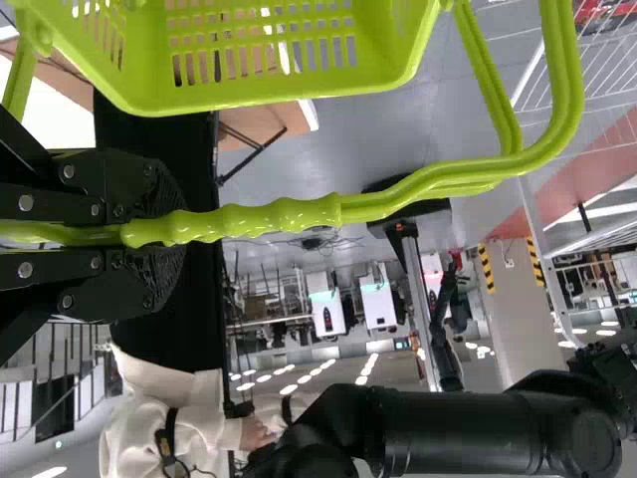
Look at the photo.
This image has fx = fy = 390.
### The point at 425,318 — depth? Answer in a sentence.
The point at 425,318 has a depth from the camera of 264 cm.

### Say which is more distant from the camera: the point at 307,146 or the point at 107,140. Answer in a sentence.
Of the pair the point at 307,146 and the point at 107,140, the one farther out is the point at 307,146.

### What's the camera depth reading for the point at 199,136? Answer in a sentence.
The distance between the lens and the point at 199,136 is 122 cm.

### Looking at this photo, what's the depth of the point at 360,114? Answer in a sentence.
In this image, the depth of the point at 360,114 is roughly 190 cm.

